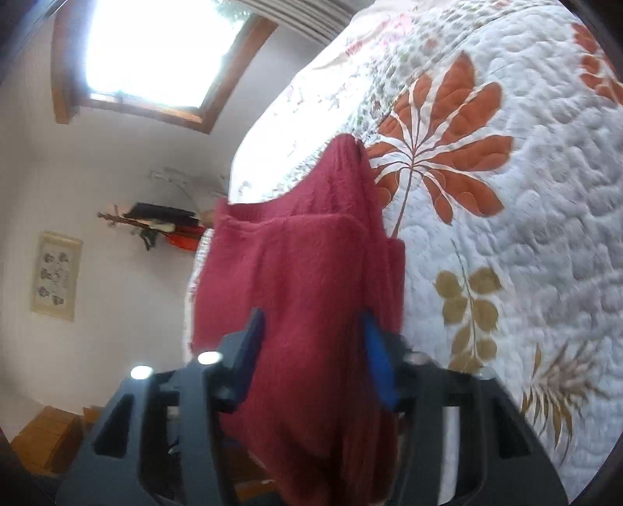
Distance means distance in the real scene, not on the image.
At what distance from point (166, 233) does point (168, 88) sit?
4.707 ft

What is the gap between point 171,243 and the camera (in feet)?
7.234

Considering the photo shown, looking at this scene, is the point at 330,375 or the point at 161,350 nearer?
the point at 330,375

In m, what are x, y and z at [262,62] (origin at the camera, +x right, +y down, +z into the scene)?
(-0.375, -1.401, 1.268)

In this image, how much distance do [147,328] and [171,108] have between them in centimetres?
223.5

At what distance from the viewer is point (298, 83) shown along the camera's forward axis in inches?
35.40

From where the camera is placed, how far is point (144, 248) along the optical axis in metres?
2.092

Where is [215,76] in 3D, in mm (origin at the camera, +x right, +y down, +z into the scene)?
(-811, -1470, 1402)

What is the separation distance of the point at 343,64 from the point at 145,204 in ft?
6.909

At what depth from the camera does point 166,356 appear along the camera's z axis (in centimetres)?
208.1

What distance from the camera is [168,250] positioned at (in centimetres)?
225.6

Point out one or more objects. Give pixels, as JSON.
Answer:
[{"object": "quilt", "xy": [526, 241]}, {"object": "window", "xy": [156, 55]}, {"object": "knit", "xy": [304, 280]}]

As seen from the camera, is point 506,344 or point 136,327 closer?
point 506,344

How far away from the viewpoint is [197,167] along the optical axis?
2.315 meters

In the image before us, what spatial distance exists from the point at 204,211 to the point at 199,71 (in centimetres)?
162.2

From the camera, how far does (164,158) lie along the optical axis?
2105 mm

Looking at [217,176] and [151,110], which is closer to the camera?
[151,110]

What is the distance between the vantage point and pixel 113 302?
1813mm
